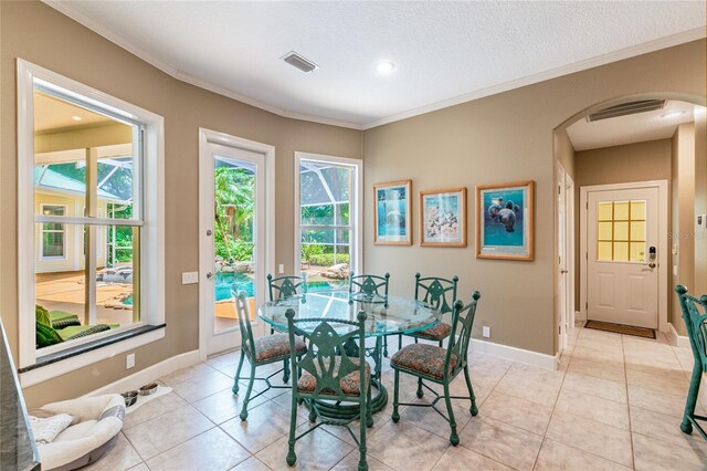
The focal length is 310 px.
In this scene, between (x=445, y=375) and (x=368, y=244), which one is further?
(x=368, y=244)

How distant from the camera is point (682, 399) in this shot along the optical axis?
252 centimetres

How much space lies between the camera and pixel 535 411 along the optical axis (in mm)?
2342

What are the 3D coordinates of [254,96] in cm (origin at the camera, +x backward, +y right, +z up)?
(-358, -116, 162)

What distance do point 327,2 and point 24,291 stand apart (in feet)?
9.05

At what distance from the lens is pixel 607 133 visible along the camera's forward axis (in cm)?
420

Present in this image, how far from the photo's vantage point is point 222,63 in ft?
9.46

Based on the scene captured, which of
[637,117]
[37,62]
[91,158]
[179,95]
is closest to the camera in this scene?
[37,62]

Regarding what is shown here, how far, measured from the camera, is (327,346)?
180 cm

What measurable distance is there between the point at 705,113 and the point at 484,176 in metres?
1.80

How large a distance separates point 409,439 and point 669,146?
5.38 m

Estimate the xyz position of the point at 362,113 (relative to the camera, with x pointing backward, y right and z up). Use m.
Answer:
(-4.16, 0.13, 1.66)

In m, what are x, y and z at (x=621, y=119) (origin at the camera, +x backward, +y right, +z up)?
(-3.73, 3.27, 1.41)

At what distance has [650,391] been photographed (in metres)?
2.66

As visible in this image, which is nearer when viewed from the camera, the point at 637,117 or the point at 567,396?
the point at 567,396

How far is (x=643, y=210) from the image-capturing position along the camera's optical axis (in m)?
4.50

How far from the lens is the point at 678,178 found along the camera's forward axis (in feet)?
12.6

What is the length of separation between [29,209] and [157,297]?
117 cm

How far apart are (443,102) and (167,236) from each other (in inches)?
135

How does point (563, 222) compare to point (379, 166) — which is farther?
point (379, 166)

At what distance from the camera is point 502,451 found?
191 cm

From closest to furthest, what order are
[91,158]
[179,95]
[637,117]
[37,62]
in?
[37,62]
[91,158]
[179,95]
[637,117]

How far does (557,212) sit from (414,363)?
7.32 ft
